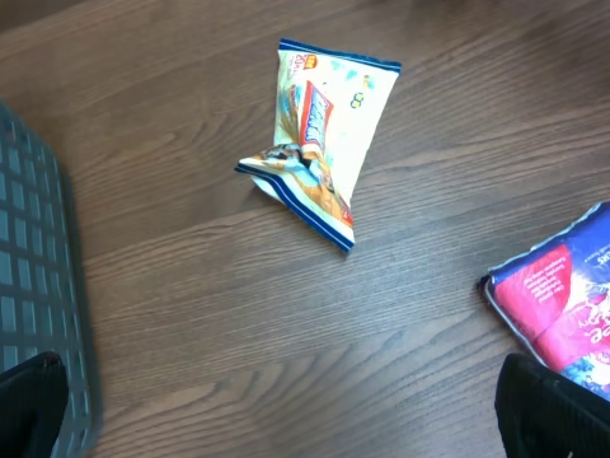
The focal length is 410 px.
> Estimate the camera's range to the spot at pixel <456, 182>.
42.8 centimetres
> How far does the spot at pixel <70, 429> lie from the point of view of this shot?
32.1 centimetres
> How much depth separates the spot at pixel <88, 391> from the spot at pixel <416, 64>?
10.2 centimetres
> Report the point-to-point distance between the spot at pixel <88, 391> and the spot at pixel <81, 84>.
38.0 centimetres
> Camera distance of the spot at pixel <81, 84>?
51.5 centimetres
